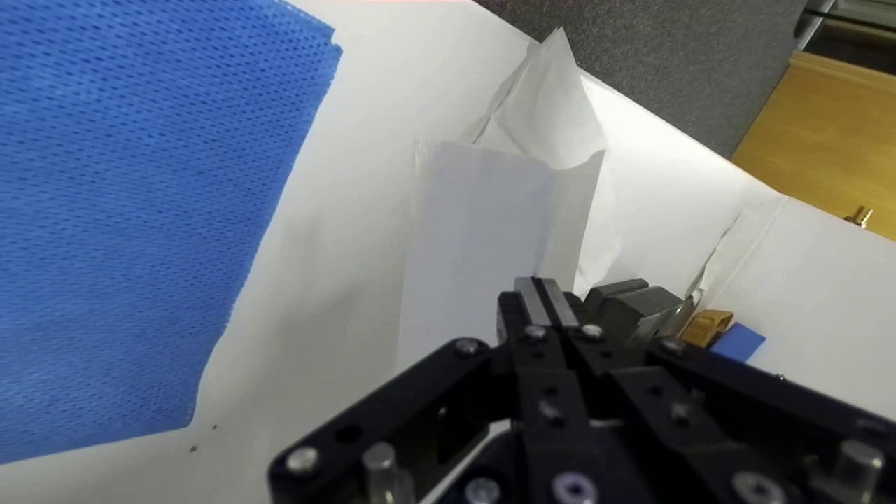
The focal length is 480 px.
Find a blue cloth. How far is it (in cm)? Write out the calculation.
Location: (736, 345)
Edges: (724, 332), (751, 355)
Size in the image = √((751 - 724)² + (355 - 332)²) = 35 px
Physical size ≈ 9.2 cm
Distance = focal length · physical size / size in the image = 480 · 9.2 / 35 = 126.2 cm
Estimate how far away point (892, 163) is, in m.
2.922
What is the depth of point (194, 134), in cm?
20.8
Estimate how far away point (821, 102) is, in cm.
315.4
